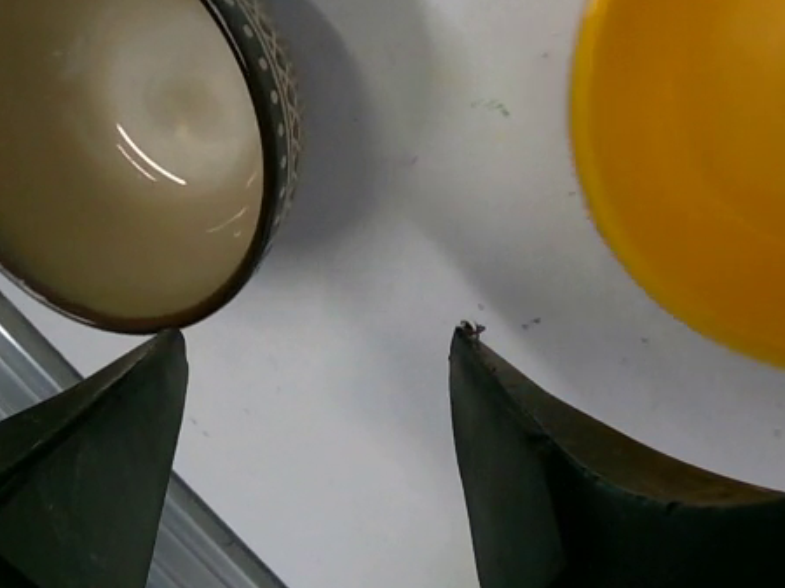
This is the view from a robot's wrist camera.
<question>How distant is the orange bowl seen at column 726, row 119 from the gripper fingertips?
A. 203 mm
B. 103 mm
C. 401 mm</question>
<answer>B.</answer>
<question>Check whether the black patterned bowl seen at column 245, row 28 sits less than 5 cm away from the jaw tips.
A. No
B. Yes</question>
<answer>A.</answer>
